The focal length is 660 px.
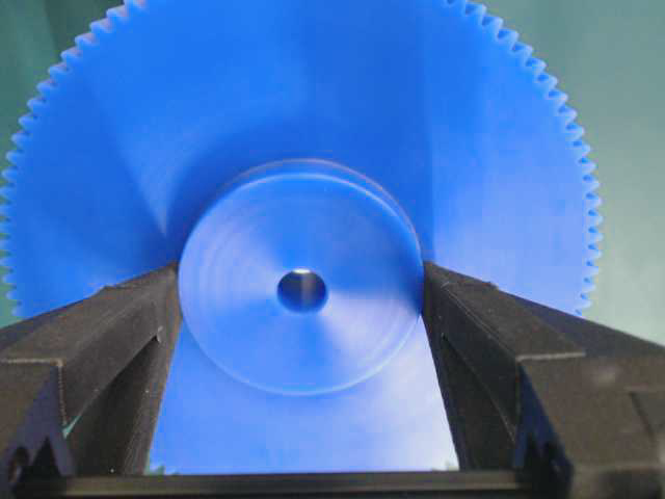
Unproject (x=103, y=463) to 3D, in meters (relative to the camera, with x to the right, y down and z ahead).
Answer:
(-0.041, 0.041, 0.123)

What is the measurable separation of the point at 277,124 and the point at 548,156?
0.071 m

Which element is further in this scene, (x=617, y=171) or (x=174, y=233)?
(x=617, y=171)

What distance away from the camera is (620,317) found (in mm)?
322

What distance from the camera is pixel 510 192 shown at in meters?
0.176

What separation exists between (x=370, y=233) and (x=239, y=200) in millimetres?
33

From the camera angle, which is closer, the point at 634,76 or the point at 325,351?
the point at 325,351

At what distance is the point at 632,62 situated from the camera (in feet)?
0.962

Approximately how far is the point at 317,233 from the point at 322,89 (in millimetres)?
36

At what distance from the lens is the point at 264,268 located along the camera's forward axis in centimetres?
16.9

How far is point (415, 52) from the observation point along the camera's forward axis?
0.530 feet

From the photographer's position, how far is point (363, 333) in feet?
0.571

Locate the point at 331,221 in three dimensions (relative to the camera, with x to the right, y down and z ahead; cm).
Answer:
(0.3, -0.6, 16.4)

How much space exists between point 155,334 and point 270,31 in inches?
3.00

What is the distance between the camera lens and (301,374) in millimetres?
178

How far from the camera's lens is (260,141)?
0.168 meters

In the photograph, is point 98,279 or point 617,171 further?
point 617,171

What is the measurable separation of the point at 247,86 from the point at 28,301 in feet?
0.278

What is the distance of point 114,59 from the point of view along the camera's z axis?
0.526 ft

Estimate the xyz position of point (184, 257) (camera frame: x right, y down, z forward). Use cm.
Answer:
(-3.4, 0.3, 16.5)

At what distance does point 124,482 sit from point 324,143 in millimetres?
105
